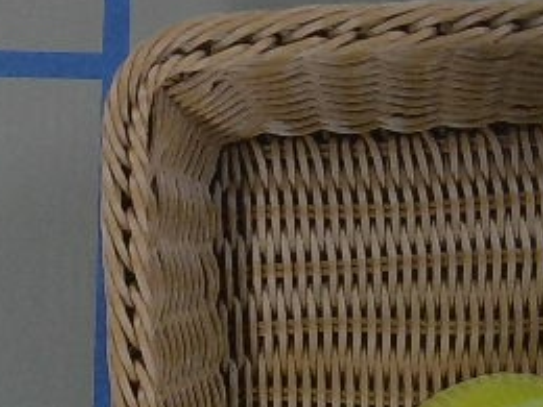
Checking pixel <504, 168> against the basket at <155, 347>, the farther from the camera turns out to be pixel <504, 168>.
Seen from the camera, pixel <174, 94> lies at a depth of 30.9 centimeters.
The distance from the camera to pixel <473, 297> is 35.6 centimeters.
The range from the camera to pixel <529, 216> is 35.8 centimeters.
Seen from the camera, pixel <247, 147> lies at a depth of 35.3 centimeters.
